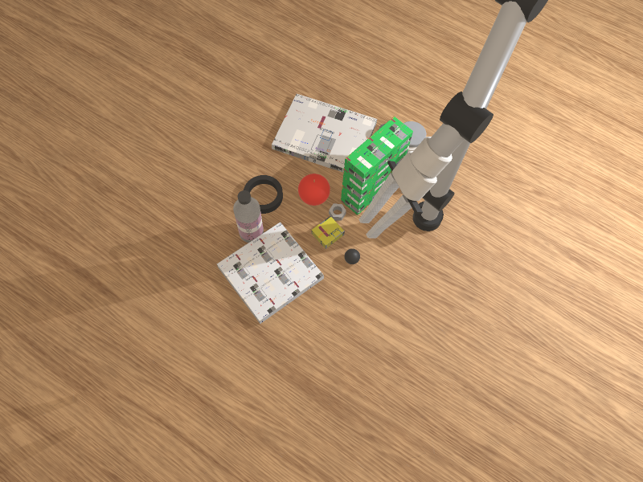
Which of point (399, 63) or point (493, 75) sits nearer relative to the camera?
point (493, 75)

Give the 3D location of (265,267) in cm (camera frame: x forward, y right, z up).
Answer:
(145.3, -13.7, -6.4)

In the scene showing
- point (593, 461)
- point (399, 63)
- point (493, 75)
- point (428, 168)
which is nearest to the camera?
point (493, 75)

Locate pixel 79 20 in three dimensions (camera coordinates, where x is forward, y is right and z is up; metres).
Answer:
(1.805, -0.739, 0.673)

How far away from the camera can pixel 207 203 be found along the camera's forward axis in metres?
1.551

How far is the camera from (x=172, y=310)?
4.685ft

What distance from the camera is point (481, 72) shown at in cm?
91.2

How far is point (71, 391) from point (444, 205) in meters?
0.968

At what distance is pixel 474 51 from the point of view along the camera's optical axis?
1785 millimetres

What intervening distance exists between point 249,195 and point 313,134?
360 millimetres

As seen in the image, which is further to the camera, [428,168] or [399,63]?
[399,63]

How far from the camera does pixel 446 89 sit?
1723mm

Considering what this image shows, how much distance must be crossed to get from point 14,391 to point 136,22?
3.676 feet

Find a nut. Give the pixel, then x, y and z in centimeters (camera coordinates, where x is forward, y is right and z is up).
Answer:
(339,208), at (154.1, 4.7, 8.5)

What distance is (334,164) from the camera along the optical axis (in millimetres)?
1582

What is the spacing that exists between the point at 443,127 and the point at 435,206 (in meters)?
0.471

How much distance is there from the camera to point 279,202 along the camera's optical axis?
153.8 centimetres

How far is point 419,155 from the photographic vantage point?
3.239ft
